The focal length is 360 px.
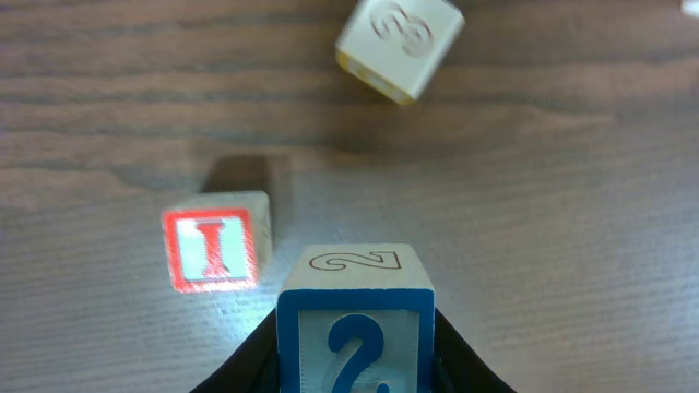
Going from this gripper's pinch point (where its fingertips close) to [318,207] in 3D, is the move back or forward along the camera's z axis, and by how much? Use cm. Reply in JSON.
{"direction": "forward", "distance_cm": 5.5}

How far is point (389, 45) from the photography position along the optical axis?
0.110m

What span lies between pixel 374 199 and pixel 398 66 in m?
0.057

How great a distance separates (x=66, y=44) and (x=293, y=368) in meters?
0.150

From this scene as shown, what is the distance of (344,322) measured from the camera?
2.81 inches

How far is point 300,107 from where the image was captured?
5.59 inches

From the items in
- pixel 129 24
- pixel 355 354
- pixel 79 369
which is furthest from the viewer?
pixel 79 369

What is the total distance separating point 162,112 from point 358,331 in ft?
0.395

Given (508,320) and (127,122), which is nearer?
(127,122)

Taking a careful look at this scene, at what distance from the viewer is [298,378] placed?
0.237 feet

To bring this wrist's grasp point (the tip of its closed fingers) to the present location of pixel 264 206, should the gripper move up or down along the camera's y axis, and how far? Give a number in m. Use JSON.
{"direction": "up", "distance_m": 0.030}

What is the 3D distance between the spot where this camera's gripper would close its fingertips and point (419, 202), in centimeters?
7.0

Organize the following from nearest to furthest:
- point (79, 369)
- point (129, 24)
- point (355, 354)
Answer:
point (355, 354)
point (129, 24)
point (79, 369)

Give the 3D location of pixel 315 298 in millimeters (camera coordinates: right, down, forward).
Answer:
(-8, 20, 71)

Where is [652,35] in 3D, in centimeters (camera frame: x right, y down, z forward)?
(12.0, -6.5, 14.1)

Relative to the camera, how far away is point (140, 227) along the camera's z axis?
14.9cm

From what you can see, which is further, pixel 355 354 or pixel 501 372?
pixel 501 372

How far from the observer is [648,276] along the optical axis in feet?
0.526

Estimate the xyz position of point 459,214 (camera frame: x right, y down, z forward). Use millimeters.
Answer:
(46, 8, 152)

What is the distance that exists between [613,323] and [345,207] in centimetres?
13.7

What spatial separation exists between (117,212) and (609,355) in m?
0.232

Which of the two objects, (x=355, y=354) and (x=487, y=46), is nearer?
(x=355, y=354)

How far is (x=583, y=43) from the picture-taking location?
0.462 ft

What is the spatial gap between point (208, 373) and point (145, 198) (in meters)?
0.085

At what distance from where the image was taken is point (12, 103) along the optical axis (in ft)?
0.454

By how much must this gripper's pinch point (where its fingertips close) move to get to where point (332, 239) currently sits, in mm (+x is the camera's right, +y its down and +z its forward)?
(-8, -15, 57)

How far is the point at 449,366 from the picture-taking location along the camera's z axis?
0.205 ft
